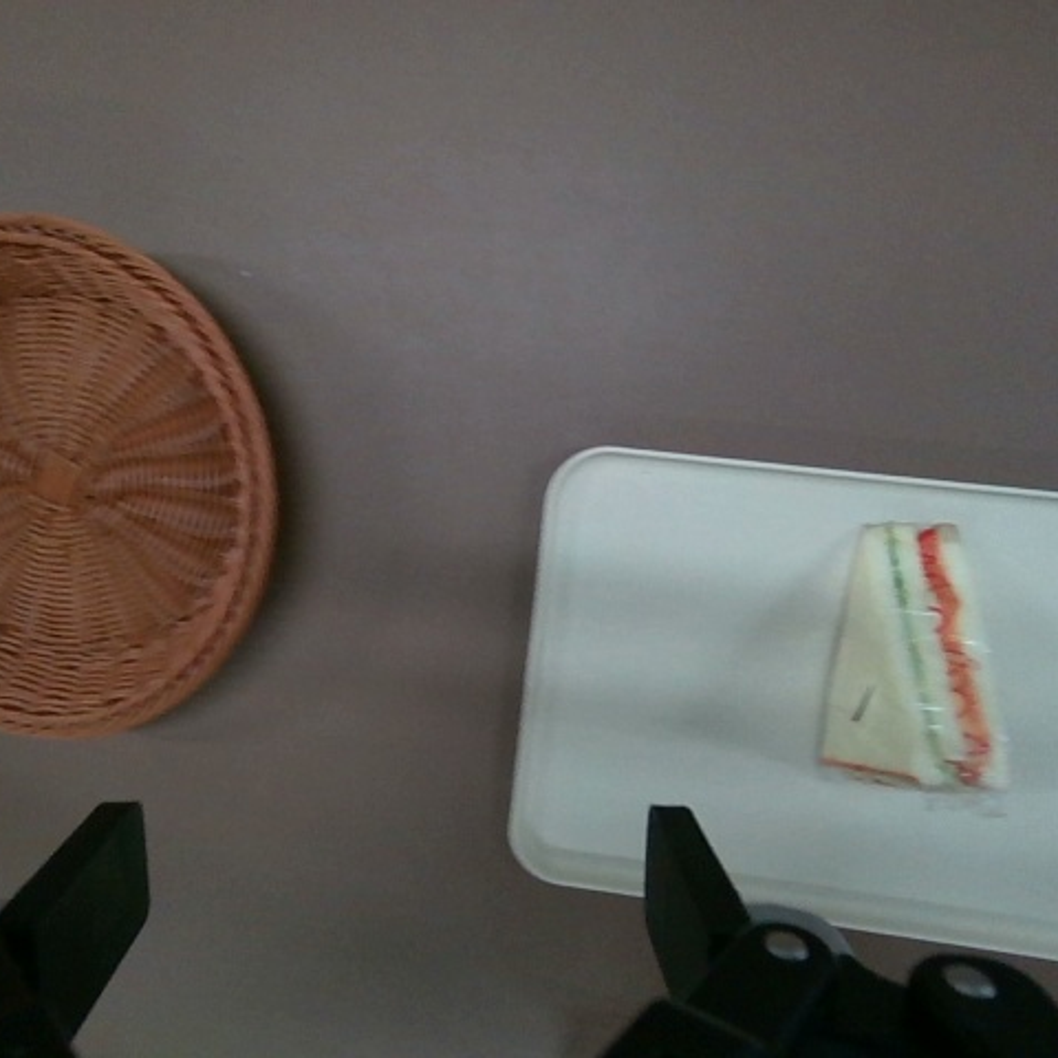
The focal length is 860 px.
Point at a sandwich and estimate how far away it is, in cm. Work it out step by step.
Position in the image: (913, 664)
Edge pixels: (911, 785), (922, 528)
Apparent size = sqrt((922 - 911)**2 + (785 - 528)**2) = 257 px
Actual size ~ 14.3 cm
Distance = focal length * actual size / apparent size = 860 * 14.3 / 257 = 47.9 cm
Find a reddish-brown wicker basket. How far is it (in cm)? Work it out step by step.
Position in the image: (31, 472)
Edge pixels: (37, 221), (37, 732)
Apparent size = 732 - 221 = 511 px
Actual size ~ 28.5 cm
Distance = focal length * actual size / apparent size = 860 * 28.5 / 511 = 48.0 cm
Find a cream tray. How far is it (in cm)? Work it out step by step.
Position in the image: (682, 664)
Edge pixels: (833, 923), (878, 476)
Apparent size = sqrt((878 - 833)**2 + (923 - 476)**2) = 449 px
Actual size ~ 26.5 cm
Distance = focal length * actual size / apparent size = 860 * 26.5 / 449 = 50.8 cm
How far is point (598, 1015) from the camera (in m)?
0.536
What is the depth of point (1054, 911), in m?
0.486
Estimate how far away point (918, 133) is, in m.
0.433
